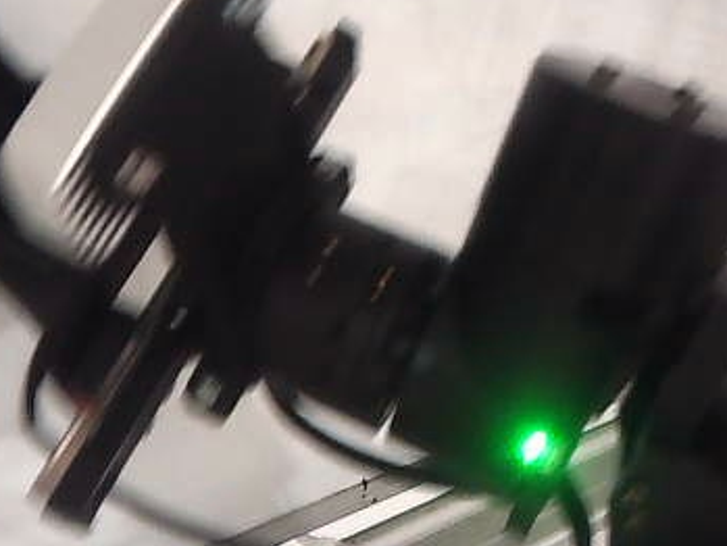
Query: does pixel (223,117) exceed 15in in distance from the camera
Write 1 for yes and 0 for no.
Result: 0
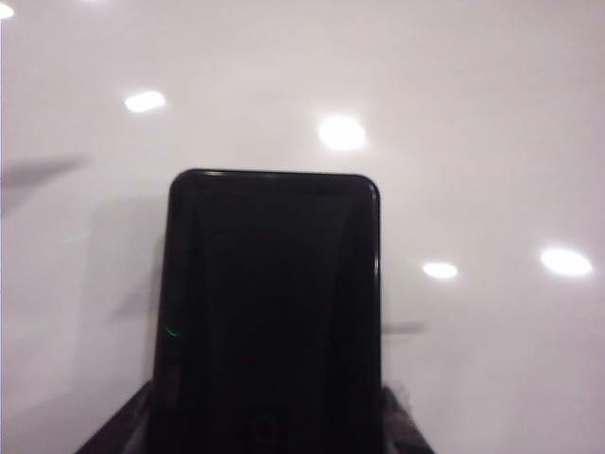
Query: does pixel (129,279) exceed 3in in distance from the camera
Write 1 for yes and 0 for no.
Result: 1
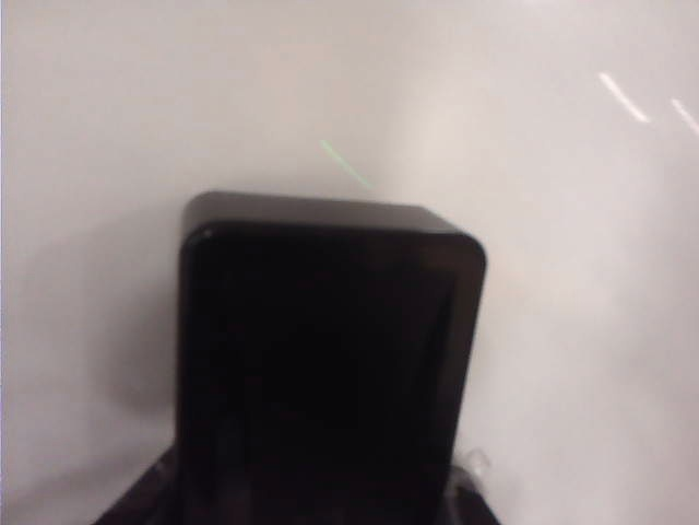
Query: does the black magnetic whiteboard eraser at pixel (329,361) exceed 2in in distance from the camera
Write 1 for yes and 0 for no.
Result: 1
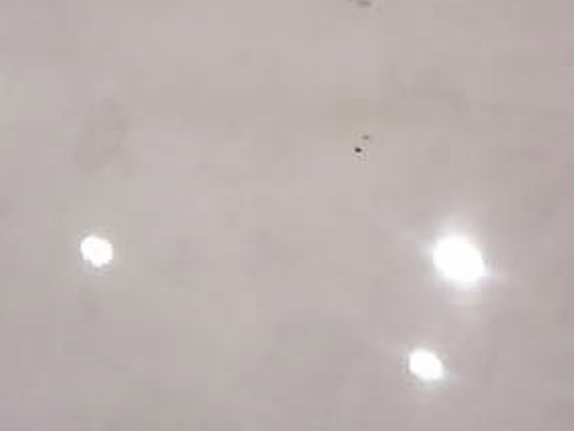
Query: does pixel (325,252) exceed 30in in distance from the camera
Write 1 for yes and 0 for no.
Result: 0
